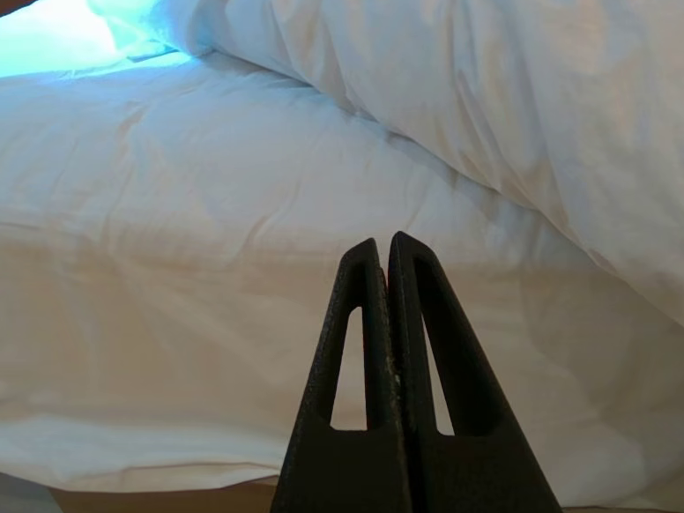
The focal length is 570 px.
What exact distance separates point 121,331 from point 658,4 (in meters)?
0.412

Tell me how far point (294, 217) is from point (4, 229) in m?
0.219

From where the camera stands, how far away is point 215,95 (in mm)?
500

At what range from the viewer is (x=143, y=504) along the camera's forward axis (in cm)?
70.5

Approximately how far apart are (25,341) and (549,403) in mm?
423

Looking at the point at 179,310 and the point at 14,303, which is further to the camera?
the point at 14,303

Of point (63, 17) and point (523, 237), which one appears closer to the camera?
point (523, 237)

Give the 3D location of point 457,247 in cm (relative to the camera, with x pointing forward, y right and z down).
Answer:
(37.6, 7.5, -0.6)

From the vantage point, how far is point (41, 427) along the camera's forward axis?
0.519 m

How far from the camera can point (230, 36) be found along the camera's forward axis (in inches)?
20.54

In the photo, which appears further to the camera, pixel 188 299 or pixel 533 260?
pixel 188 299

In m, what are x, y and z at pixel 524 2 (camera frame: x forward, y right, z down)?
(0.324, 0.101, -0.140)

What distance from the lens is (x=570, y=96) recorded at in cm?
29.7

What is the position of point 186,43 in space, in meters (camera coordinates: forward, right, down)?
(0.548, -0.146, -0.200)

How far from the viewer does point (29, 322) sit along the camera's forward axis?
460 mm

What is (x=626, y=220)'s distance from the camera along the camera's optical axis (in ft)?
0.937

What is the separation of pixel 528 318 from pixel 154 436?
0.329m

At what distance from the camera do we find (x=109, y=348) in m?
0.456

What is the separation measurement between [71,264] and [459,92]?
11.66 inches

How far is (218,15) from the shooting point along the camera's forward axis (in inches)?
20.15

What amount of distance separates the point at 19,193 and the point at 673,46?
1.405 feet

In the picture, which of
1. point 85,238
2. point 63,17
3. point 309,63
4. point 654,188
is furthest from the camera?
point 63,17

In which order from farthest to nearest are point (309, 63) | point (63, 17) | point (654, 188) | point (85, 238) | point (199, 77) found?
point (63, 17) > point (199, 77) > point (309, 63) > point (85, 238) > point (654, 188)
